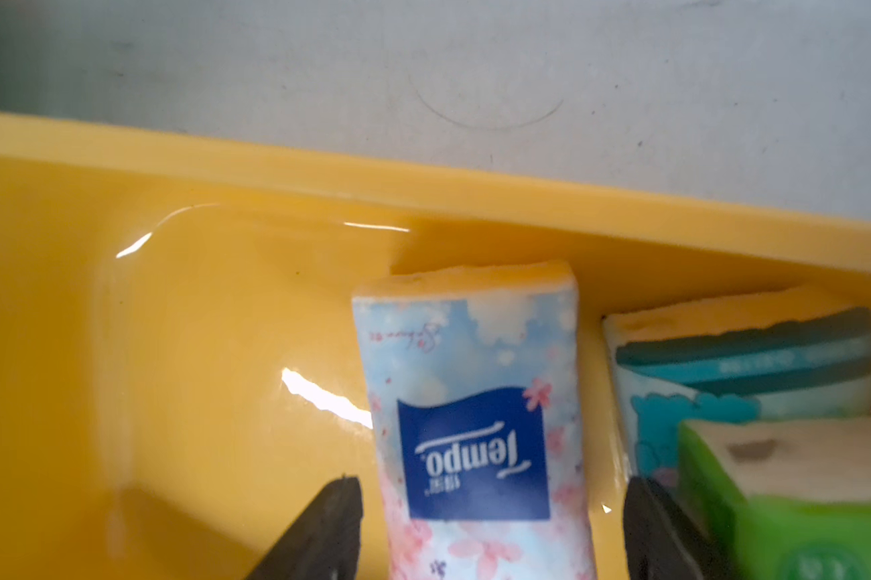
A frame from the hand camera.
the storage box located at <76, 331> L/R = Left.
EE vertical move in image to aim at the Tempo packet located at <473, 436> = Up.
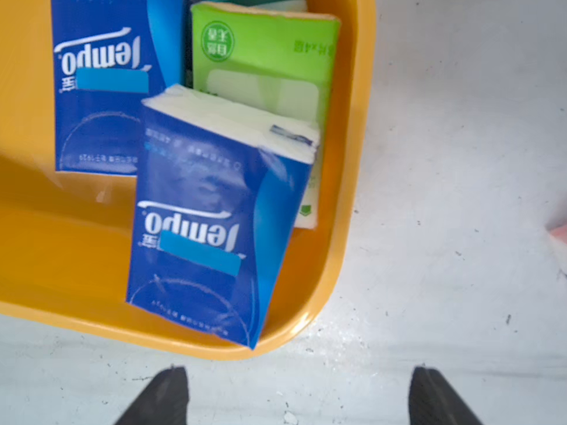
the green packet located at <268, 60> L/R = Left.
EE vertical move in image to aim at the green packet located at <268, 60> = Up.
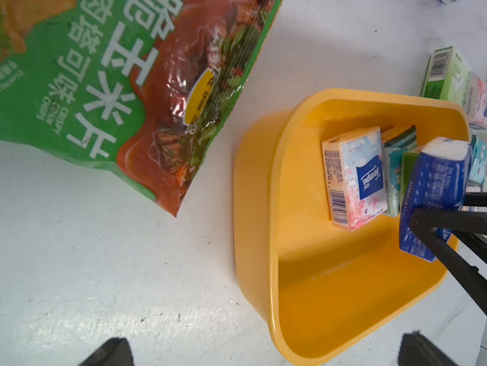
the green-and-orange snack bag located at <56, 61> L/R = Left.
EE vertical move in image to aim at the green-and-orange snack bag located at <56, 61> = Up.
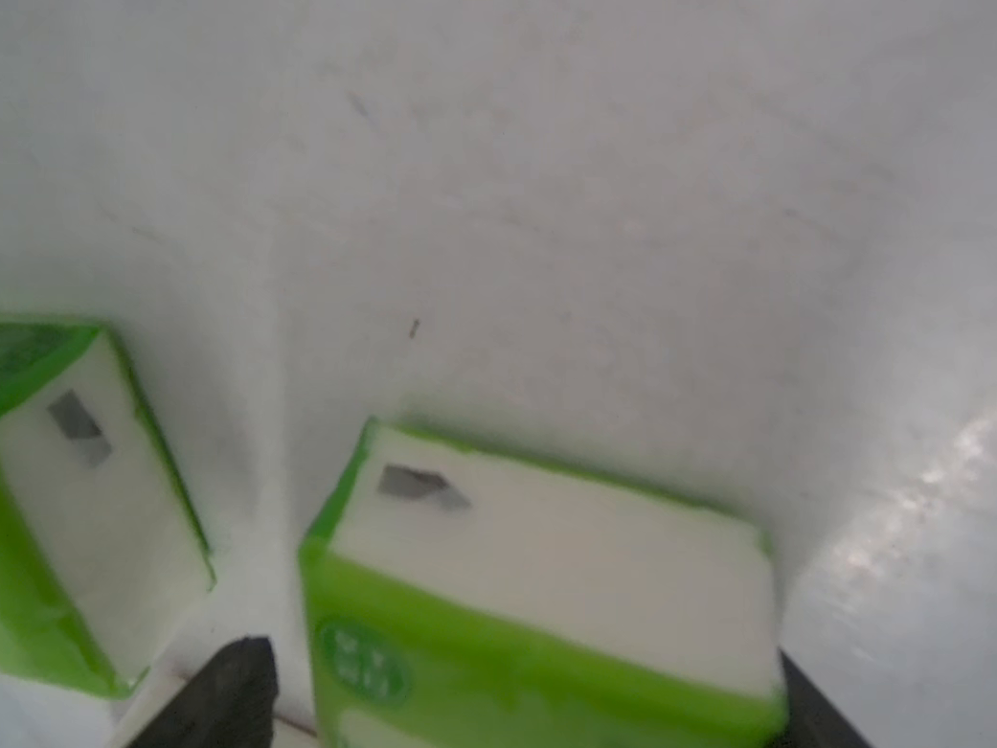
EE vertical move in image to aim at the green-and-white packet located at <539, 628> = Up.
